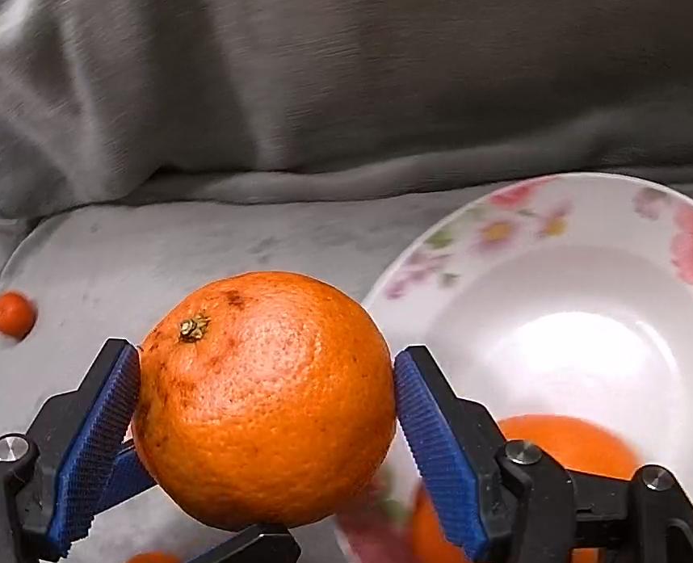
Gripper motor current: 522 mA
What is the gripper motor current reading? 522 mA
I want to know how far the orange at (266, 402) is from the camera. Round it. 10 cm
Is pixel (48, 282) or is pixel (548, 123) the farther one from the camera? Pixel (48, 282)
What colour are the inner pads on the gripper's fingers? The pads are blue.
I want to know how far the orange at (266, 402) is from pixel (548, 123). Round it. 18 cm
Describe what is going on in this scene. A gripper is holding an orange fruit between its two fingers, above a grey cloth surface. To the right is a white plate with a floral design and more orange fruit on it, and a small orange-red round object lies at the left edge.
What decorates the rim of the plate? Pink flowers and green leaves
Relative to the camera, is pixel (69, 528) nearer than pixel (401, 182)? Yes
